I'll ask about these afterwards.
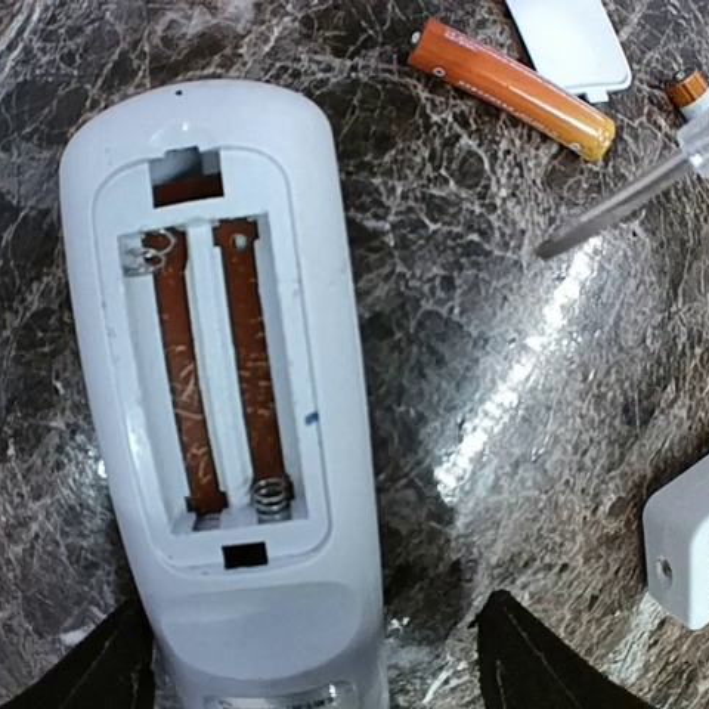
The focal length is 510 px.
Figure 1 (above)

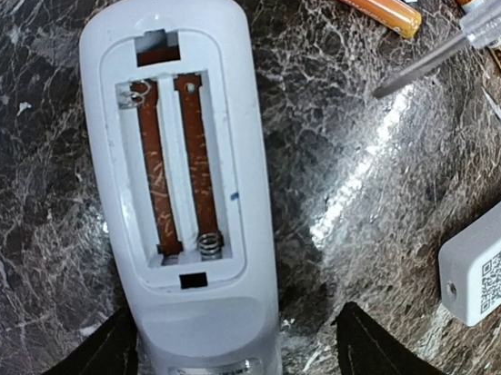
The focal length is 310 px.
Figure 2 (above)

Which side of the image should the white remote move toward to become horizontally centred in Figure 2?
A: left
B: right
B
